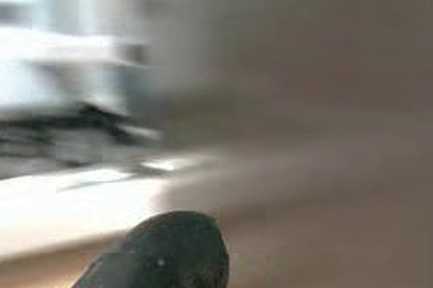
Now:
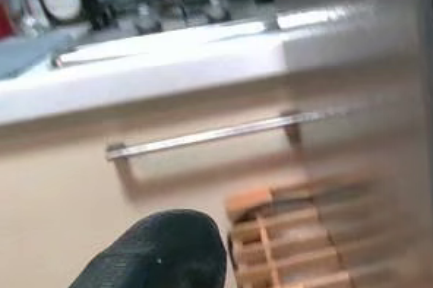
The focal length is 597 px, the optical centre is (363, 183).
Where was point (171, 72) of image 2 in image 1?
[14, 236]
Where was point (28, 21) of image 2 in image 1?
out of view
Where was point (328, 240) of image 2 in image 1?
out of view
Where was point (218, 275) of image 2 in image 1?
on the gripper
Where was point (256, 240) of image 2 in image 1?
out of view
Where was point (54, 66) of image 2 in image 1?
out of view
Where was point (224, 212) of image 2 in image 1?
out of view
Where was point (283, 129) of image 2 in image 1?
hidden
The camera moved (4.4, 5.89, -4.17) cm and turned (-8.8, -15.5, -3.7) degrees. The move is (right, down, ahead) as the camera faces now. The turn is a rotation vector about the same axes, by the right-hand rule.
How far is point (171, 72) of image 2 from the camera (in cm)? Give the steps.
Same point in image 1: (14, 236)
Lens distortion: small
Corrected for the turn = (14, 236) rotated by (8.8, 15.5, 3.7) degrees = (206, 128)
Parallax in y = 128 - 72 = 56 px
Pixels from centre = 128 - 183 = -55 px
Depth = (focal length × move down - pixels from centre × move ahead) / parallax = (597 × 5.89 - (-55) × (-4.17)) / 56 = (3516.33 - 229.35) / 56 = 3286.98 / 56 = 58.7 cm
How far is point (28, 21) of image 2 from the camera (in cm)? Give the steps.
Same point in image 1: out of view, so can't triangulate
Depth by eye ≈ 92.9 cm
